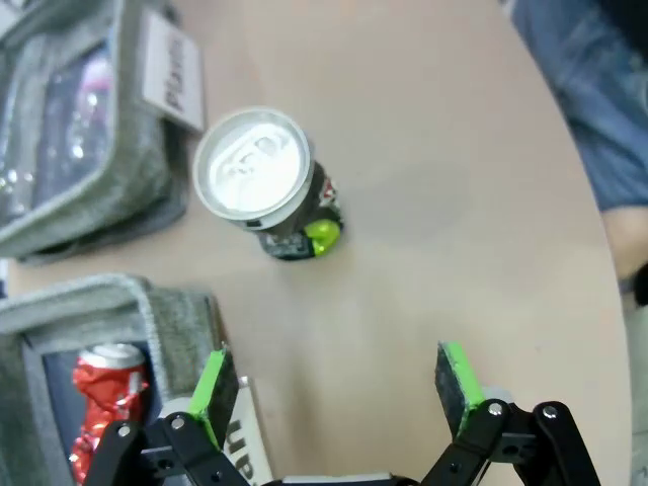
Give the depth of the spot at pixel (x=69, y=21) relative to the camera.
31.0 cm

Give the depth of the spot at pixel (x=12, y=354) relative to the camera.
25.4 cm

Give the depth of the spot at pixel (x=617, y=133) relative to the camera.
27.5 cm

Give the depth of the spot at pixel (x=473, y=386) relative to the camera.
10.2 cm

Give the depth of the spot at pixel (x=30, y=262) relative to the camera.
29.7 cm

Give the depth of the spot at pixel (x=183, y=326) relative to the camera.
21.4 cm

